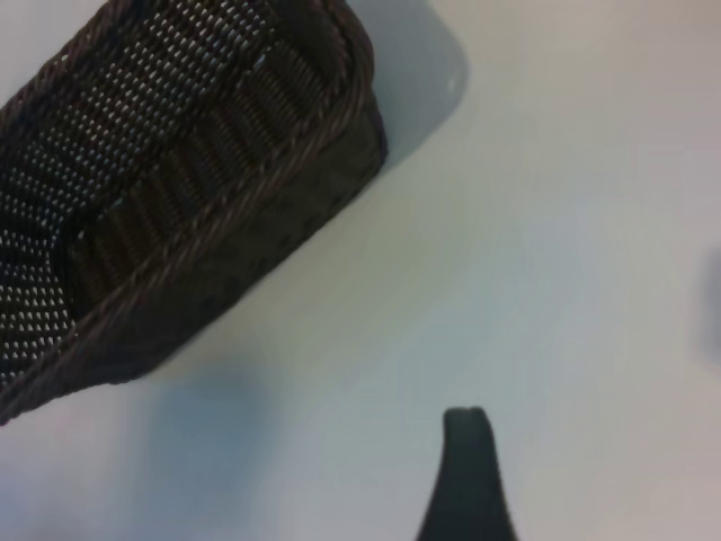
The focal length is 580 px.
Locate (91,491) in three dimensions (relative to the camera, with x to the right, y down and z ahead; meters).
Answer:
(-0.186, 0.160, 0.399)

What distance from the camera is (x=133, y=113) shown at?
1.390 feet

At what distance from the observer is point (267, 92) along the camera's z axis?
43.0 centimetres

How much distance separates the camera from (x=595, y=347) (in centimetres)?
29.4

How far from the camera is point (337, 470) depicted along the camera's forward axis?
328 millimetres

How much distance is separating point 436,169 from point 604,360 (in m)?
0.159

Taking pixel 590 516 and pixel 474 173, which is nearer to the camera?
pixel 590 516

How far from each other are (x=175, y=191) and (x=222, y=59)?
10.3 centimetres

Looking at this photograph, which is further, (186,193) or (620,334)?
(186,193)

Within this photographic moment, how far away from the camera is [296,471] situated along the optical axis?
338 mm

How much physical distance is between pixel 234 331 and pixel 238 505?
112mm

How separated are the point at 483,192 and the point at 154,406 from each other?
268 millimetres

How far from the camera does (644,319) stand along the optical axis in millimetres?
290

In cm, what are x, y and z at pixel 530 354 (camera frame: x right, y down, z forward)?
(8.8, 5.1, 30.7)

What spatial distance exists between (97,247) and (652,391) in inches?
15.32

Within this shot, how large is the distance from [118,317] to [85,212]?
7.16 inches

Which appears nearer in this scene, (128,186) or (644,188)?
(644,188)

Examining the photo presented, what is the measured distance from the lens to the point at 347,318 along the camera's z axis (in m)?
0.366

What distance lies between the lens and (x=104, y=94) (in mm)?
405

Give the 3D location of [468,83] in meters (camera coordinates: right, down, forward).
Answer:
(0.071, -0.119, 0.395)

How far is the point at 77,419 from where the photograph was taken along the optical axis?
17.08 inches
